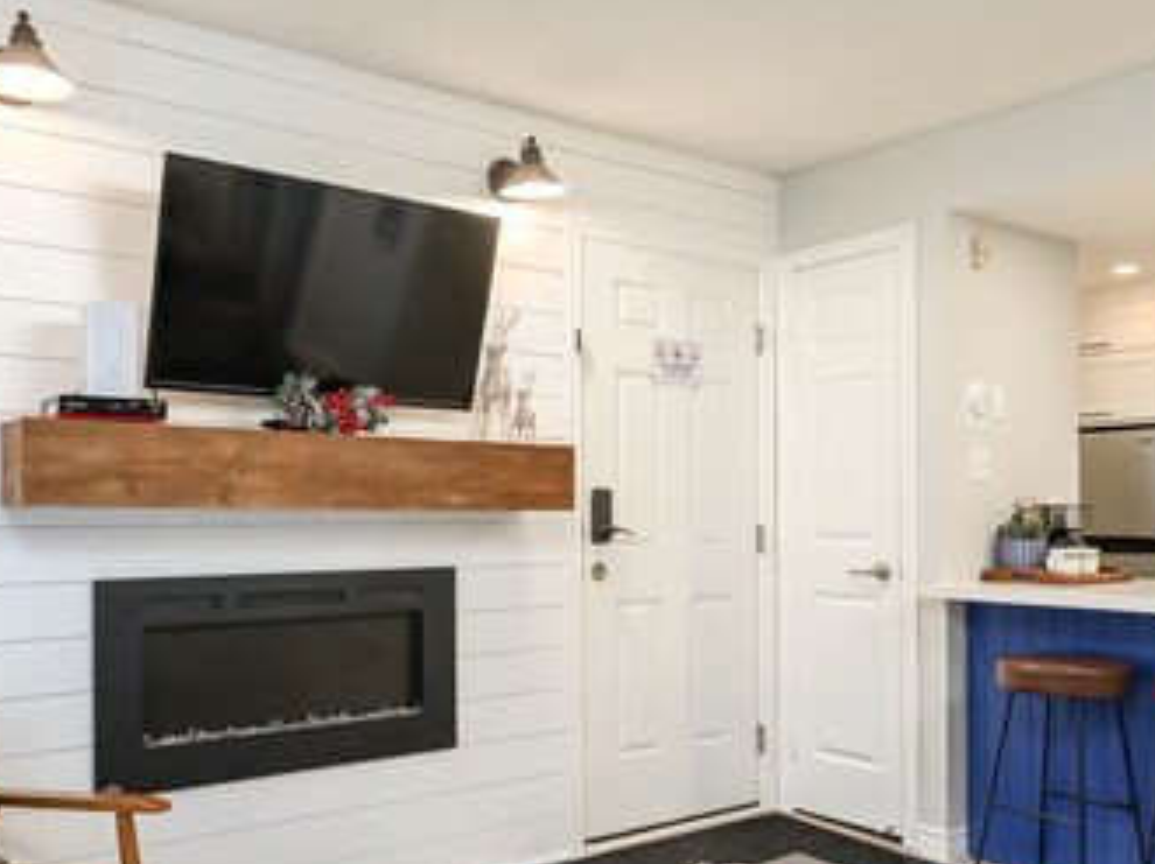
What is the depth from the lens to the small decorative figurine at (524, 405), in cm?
391.2
